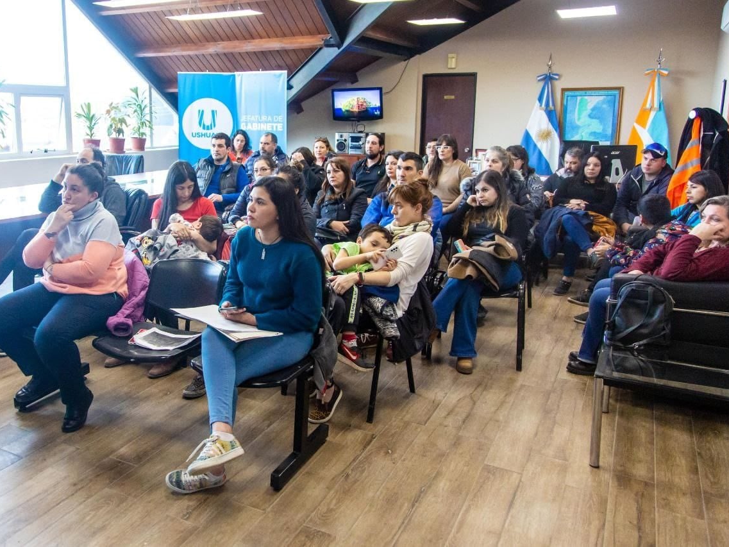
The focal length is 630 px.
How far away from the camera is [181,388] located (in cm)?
316

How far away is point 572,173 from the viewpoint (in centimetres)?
565

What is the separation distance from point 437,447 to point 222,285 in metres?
1.17

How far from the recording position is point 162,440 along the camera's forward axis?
264 cm

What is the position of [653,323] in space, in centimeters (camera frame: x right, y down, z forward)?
(128, 22, 280)

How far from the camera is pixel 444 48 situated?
9.24m

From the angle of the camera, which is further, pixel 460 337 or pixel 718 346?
pixel 460 337

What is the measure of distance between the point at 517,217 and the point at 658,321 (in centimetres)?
113

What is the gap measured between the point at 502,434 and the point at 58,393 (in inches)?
82.6

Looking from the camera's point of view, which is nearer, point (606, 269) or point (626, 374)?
point (626, 374)

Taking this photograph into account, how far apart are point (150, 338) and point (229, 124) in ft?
20.9

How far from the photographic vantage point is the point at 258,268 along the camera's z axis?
2451mm

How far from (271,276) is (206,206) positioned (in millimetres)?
1729

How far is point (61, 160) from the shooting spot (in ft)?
26.4

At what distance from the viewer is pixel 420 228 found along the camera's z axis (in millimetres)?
3073

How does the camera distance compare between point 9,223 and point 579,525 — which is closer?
point 579,525

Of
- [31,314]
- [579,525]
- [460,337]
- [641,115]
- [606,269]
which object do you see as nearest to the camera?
[579,525]

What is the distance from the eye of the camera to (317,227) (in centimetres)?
452

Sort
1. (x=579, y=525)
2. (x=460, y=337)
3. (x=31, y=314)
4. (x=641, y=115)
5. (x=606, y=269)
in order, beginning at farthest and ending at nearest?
(x=641, y=115) → (x=606, y=269) → (x=460, y=337) → (x=31, y=314) → (x=579, y=525)

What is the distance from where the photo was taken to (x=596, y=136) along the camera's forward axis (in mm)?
8529

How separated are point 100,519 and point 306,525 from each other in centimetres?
70

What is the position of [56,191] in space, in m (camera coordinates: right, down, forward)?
(-1.95, -0.52, 3.94)

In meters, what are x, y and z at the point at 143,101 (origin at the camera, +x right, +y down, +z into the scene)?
(-3.43, -2.66, 9.68)
